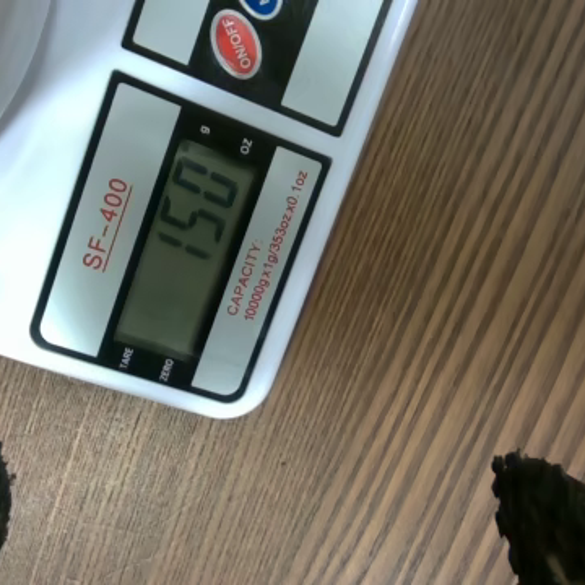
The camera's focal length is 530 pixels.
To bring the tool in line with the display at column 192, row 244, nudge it left.
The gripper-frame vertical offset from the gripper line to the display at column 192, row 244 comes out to 2.6 cm up.
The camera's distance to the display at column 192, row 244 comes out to 13.0 cm.
